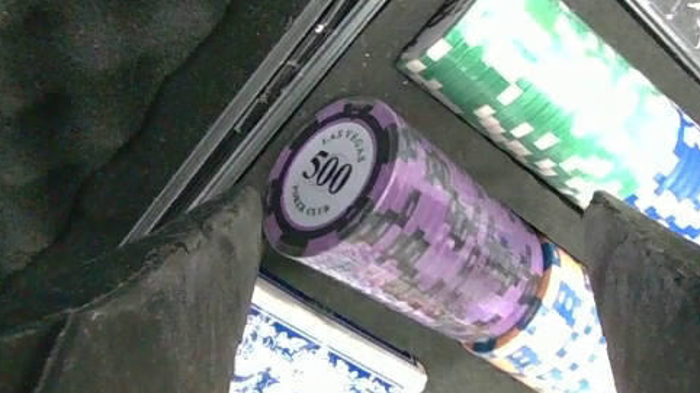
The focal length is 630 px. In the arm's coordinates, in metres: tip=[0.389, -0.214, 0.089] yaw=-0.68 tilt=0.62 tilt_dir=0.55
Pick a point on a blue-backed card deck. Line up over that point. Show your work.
Blue-backed card deck: at (326, 385)
Going straight down, the gripper lands at: (421, 196)
Gap right in the image: about -0.025 m
Gap up in the image: about -0.059 m
Image right, in the arm's axes = (cos(yaw), sin(yaw)) = (cos(-0.68), sin(-0.68)) = (0.778, -0.629)
Image up, in the arm's axes = (-sin(yaw), cos(yaw)) = (0.629, 0.778)
Move = gap right * image right + gap up * image up = -0.025 * (0.778, -0.629) + (-0.059) * (0.629, 0.778) = (-0.057, -0.030) m
Target = tip + move = (0.389, -0.214) + (-0.057, -0.030) = (0.332, -0.244) m
Distance to move = sqrt((-0.057)^2 + (-0.030)^2) = 0.064 m
Already lined up (within 0.02 m)? 0.064 >= 0.02, so no
